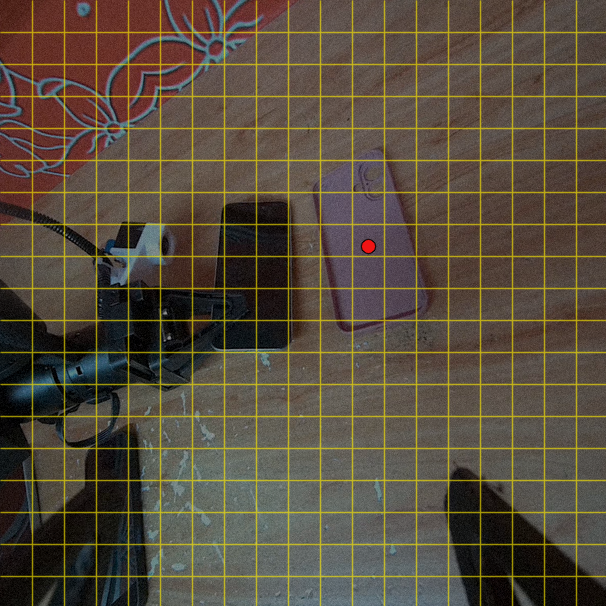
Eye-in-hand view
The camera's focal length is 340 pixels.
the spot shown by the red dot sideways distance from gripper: 3 inches right
